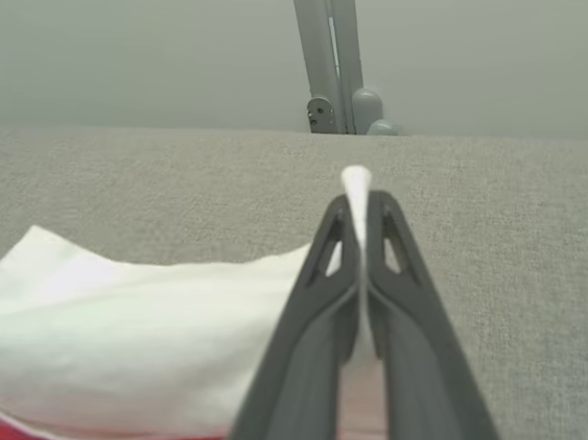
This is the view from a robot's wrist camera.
(1) Depth to the spot at pixel column 544, row 22, please.
Solution: 20.7 inches
(2) How far is the spot at pixel column 553, row 421 from where the picture was taken?
Solution: 7.4 inches
(3) Which is nearer to us in this shot, the spot at pixel column 353, row 23 or the spot at pixel column 6, row 161?
Solution: the spot at pixel column 6, row 161
(4) What depth does the camera see the spot at pixel column 587, row 114 at?
Solution: 22.8 inches
(5) Calculate the distance from the spot at pixel column 587, row 114 to the spot at pixel column 353, row 23.
Solution: 12.0 inches
(6) If I'm looking through this camera, how far away is the spot at pixel column 172, row 20?
Solution: 25.9 inches
(7) What distance is there between the spot at pixel column 172, row 20 and the spot at pixel column 553, row 421?
Solution: 24.8 inches
(8) Say the depth of the spot at pixel column 171, row 39.
Solution: 26.7 inches
